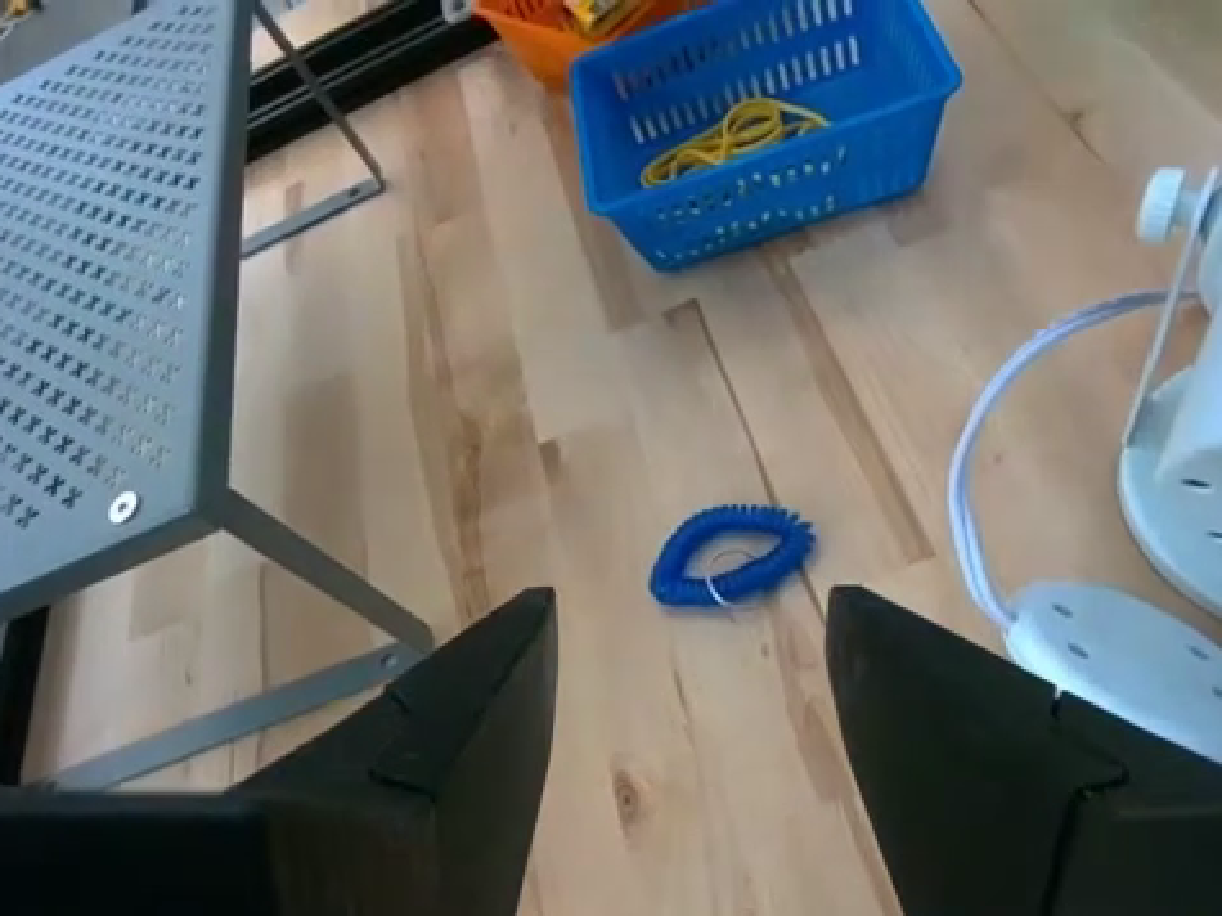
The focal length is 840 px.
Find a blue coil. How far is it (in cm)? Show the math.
Pixel: (680, 590)
Endpoints: (659, 555), (806, 555)
Span in the image = 806 - 659 = 147 px
Actual span ~ 5.4 cm
Distance from the camera = focal length * actual span / span in the image = 840 * 5.4 / 147 = 30.9 cm
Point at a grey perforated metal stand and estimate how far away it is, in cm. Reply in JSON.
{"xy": [16, 338], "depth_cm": 29.1}
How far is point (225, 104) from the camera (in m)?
0.329
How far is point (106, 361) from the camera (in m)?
0.265
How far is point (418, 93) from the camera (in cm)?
53.9
